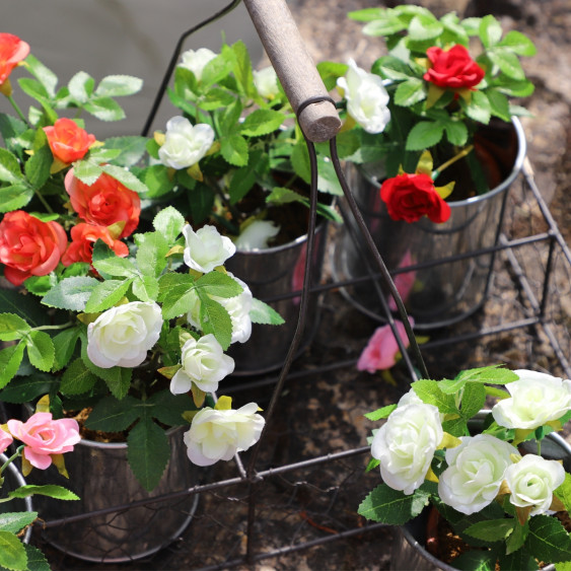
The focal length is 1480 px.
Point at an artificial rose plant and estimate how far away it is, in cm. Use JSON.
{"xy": [431, 95], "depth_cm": 79.1}
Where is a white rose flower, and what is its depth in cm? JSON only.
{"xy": [408, 445], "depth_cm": 64.3}
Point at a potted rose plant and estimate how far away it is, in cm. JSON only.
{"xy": [242, 179], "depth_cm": 77.3}
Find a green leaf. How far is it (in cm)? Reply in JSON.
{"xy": [393, 505], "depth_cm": 66.9}
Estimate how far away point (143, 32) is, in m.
0.90
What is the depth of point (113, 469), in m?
0.72
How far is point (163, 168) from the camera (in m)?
0.77
